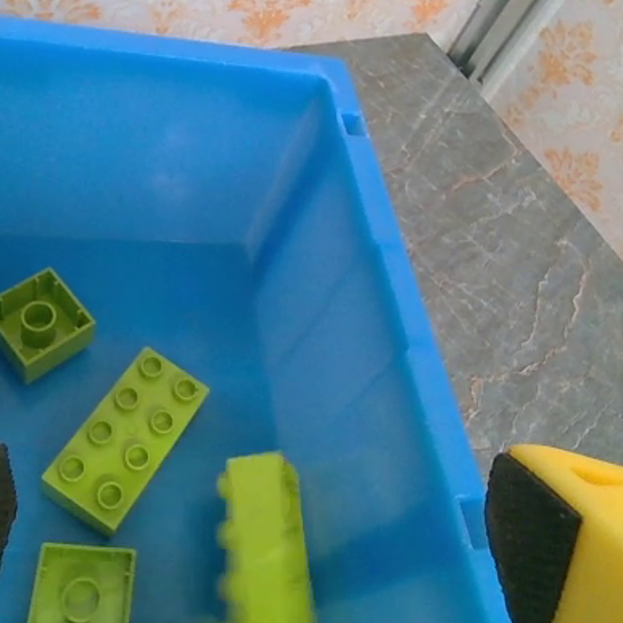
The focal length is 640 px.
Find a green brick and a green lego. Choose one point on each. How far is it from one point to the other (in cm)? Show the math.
Green brick: at (84, 581), depth ≈ 20.6 cm
Green lego: at (113, 456), depth ≈ 22.6 cm
Gap across the image ≈ 3.5 cm
Depth gap = 22.6 - 20.6 = 2.0 cm
Distance = √(gap across the image² + depth gap²) = √(3.5² + 2.0²) = 4.0 cm
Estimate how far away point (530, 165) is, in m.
0.431
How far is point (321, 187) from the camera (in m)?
0.240
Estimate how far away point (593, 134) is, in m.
0.462
